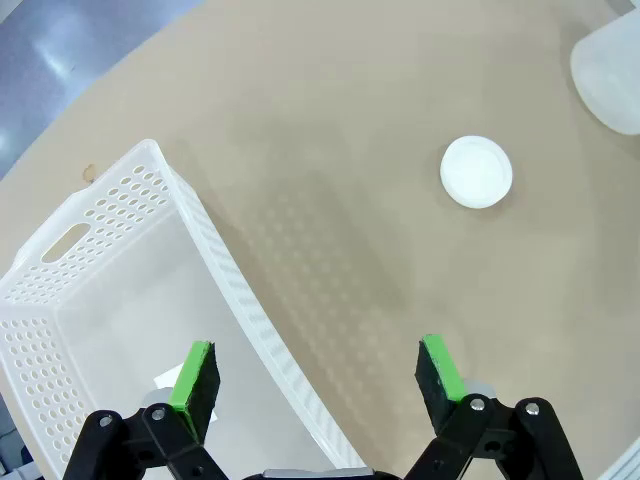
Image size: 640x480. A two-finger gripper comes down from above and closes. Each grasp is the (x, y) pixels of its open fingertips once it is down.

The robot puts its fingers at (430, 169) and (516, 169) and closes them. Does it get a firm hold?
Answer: Yes

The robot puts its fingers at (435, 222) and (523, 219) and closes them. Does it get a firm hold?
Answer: No

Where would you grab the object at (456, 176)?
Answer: [[435, 139], [516, 205]]

